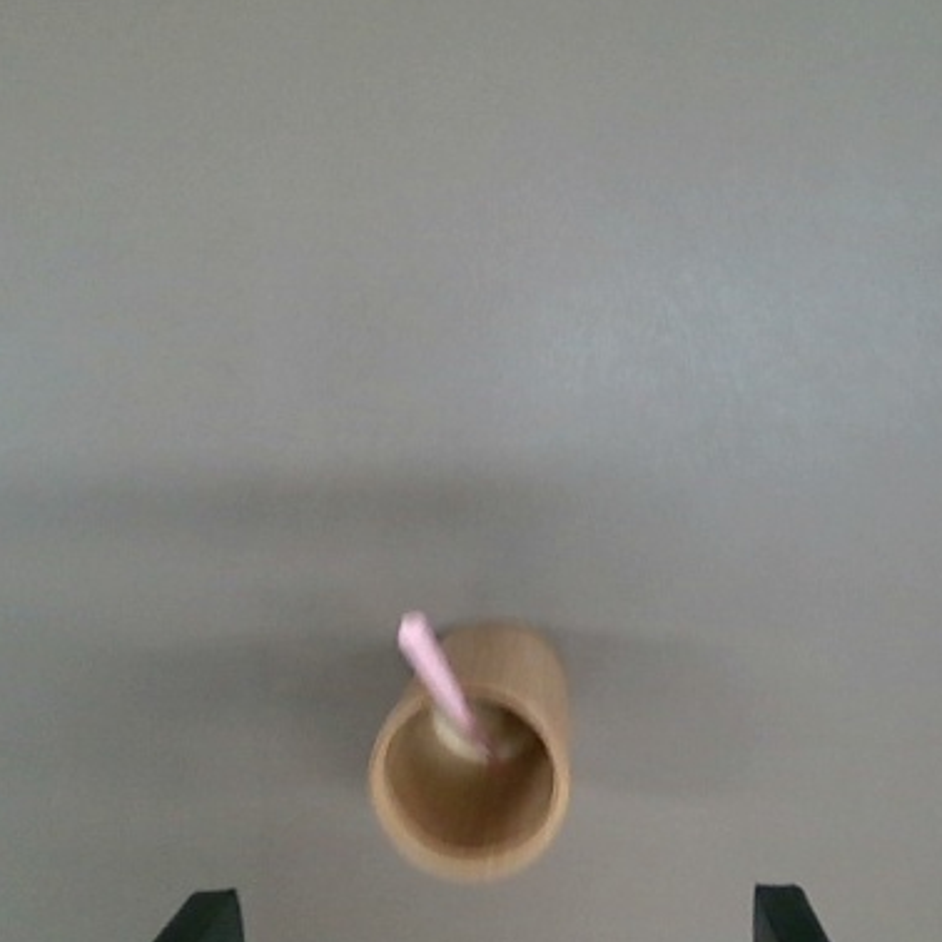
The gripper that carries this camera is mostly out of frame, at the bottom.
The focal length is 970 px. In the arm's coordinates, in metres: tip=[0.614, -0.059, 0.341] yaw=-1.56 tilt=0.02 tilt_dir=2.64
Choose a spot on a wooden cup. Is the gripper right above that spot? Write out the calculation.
Wooden cup: pixel (462, 758)
Where the gripper would land: (541, 589)
Error right in the image ≈ -0.043 m
Error up in the image ≈ -0.087 m
Image right, in the arm's axes = (cos(yaw), sin(yaw)) = (cos(-1.56), sin(-1.56)) = (0.011, -1.000)
Image up, in the arm's axes = (-sin(yaw), cos(yaw)) = (1.000, 0.011)
Move = error right * image right + error up * image up = -0.043 * (0.011, -1.000) + (-0.087) * (1.000, 0.011) = (-0.087, 0.042) m
New position = tip + move = (0.614, -0.059) + (-0.087, 0.042) = (0.527, -0.017) m
Length of the move = sqrt((-0.087)^2 + 0.042^2) = 0.097 m
Lined up (within 0.02 m)? 0.097 >= 0.02, so no
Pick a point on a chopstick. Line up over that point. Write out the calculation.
Chopstick: pixel (437, 679)
Where the gripper would land: (541, 589)
Error right in the image ≈ -0.039 m
Error up in the image ≈ -0.016 m
Image right, in the arm's axes = (cos(yaw), sin(yaw)) = (cos(-1.56), sin(-1.56)) = (0.011, -1.000)
Image up, in the arm's axes = (-sin(yaw), cos(yaw)) = (1.000, 0.011)
Move = error right * image right + error up * image up = -0.039 * (0.011, -1.000) + (-0.016) * (1.000, 0.011) = (-0.016, 0.039) m
New position = tip + move = (0.614, -0.059) + (-0.016, 0.039) = (0.598, -0.020) m
Length of the move = sqrt((-0.016)^2 + 0.039^2) = 0.042 m
Lined up already (within 0.02 m)? 0.042 >= 0.02, so no
